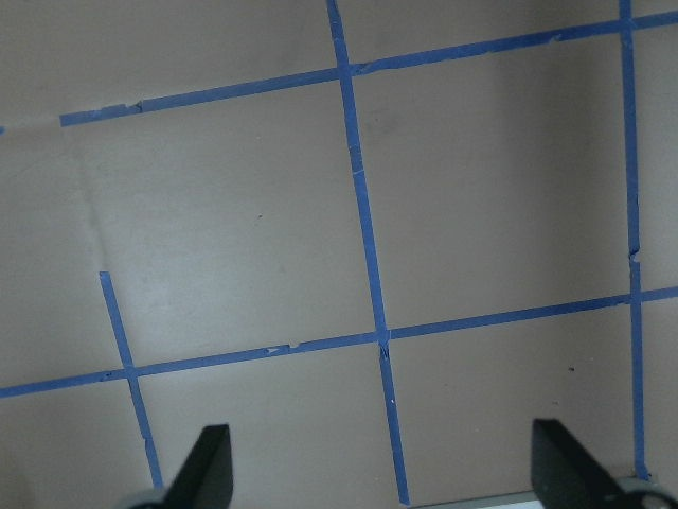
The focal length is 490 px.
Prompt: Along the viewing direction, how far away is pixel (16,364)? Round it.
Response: 47 cm

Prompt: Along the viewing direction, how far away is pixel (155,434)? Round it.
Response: 49 cm

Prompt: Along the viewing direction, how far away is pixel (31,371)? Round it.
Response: 48 cm

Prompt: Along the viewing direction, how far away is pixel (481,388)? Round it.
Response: 48 cm

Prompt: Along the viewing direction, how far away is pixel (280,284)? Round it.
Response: 46 cm

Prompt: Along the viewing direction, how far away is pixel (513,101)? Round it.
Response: 42 cm

